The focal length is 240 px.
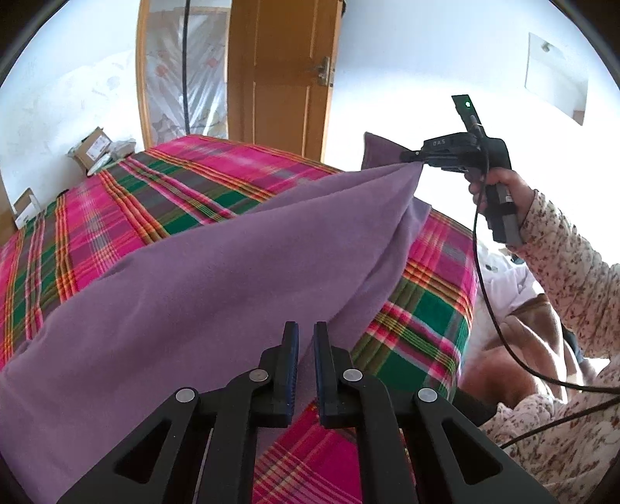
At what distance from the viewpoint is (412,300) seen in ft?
0.643

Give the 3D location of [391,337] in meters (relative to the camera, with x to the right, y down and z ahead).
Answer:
(0.063, 0.054, 0.169)

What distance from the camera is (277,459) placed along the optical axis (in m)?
0.103

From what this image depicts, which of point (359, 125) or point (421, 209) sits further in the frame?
point (359, 125)

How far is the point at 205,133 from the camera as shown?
1675mm

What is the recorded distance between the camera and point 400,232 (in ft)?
0.806

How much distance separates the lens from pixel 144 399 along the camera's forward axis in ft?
0.342

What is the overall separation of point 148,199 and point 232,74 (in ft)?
6.057

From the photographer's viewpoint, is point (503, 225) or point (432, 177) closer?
point (503, 225)

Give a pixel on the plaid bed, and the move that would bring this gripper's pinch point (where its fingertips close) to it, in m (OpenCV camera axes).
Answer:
[135,209], offset (-0.251, -0.118, 0.143)

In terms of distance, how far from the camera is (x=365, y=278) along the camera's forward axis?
19.8 cm

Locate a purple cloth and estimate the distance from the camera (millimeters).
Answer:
(232,271), 166 millimeters

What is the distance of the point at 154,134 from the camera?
129.1 cm

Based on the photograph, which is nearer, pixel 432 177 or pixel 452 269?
pixel 452 269

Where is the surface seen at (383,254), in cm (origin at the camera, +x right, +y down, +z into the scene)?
(7.1, -1.2, 22.1)

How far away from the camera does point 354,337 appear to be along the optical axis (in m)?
0.164

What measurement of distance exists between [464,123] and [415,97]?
1.159 m

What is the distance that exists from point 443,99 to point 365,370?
4.696 feet

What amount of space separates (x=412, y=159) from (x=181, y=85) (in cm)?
186.4
